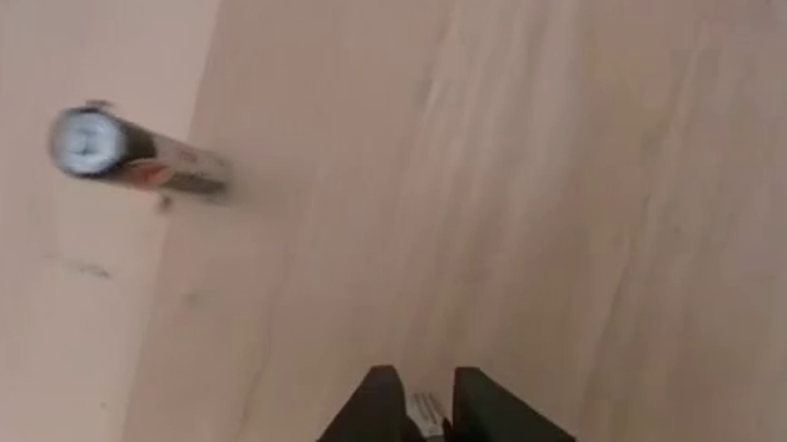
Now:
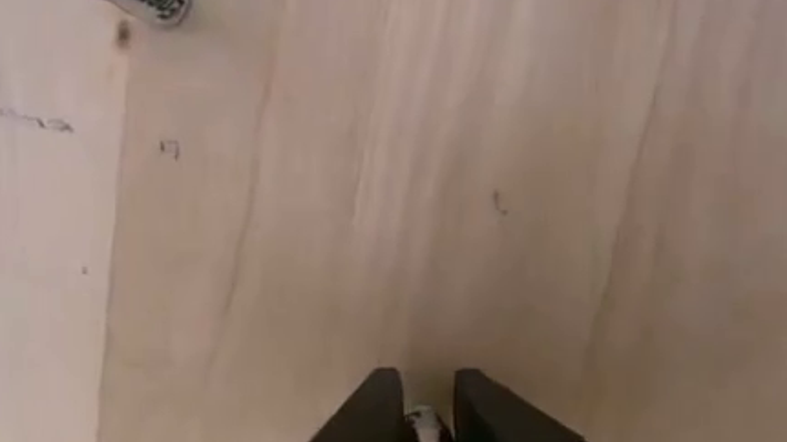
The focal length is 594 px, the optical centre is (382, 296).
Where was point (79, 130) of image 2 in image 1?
[116, 277]
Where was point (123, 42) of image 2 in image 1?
[165, 207]
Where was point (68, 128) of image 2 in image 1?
[105, 275]
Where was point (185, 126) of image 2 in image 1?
[211, 284]
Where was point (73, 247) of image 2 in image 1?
[97, 378]
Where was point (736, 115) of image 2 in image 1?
[680, 322]
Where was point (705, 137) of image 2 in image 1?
[654, 337]
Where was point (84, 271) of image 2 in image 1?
[105, 400]
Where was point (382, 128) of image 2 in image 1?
[384, 304]
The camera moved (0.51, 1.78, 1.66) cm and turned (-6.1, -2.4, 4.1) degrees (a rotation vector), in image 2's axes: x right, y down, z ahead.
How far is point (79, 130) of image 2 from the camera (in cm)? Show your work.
Match in image 1: (116, 277)
Lens distortion: small
With the camera's turn undone = (116, 277) rotated by (6.1, 2.4, -4.1) degrees = (141, 232)
Parallax in y = 232 − 130 = 102 px
Pixels from centre = 232 − 296 = -64 px
Depth = (focal length × move down − pixels from centre × move ahead) / parallax = (594 × 1.78 − (-64) × 1.66) / 102 = (1057.32 − (-106.24)) / 102 = 1163.56 / 102 = 11.4 cm
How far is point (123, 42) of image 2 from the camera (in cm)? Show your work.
Match in image 1: (165, 207)
Lens distortion: small
With the camera's turn undone = (165, 207) rotated by (6.1, 2.4, -4.1) degrees = (181, 158)
Parallax in y = 158 − 42 = 116 px
Pixels from centre = 158 − 296 = -138 px
Depth = (focal length × move down − pixels from centre × move ahead) / parallax = (594 × 1.78 − (-138) × 1.66) / 116 = (1057.32 − (-229.08)) / 116 = 1286.4 / 116 = 11.1 cm
